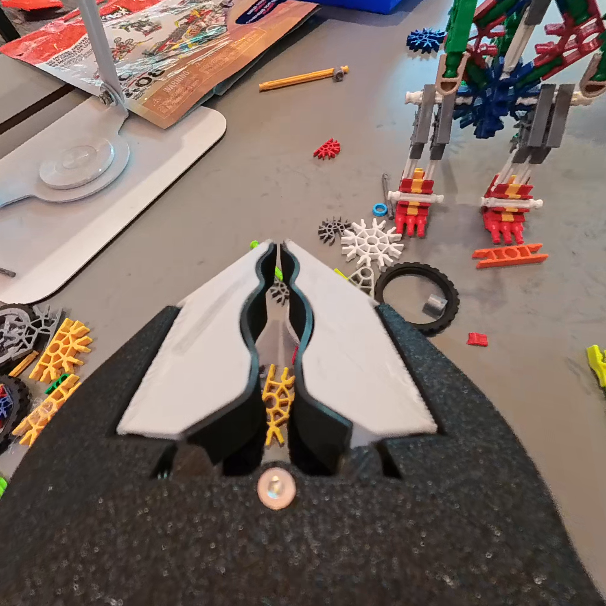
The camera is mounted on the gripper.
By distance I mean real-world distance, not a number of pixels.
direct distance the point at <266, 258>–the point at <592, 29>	16.6 cm
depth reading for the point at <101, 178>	24.5 cm
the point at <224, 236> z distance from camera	22.3 cm
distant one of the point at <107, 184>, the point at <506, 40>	the point at <107, 184>
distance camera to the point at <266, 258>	11.8 cm
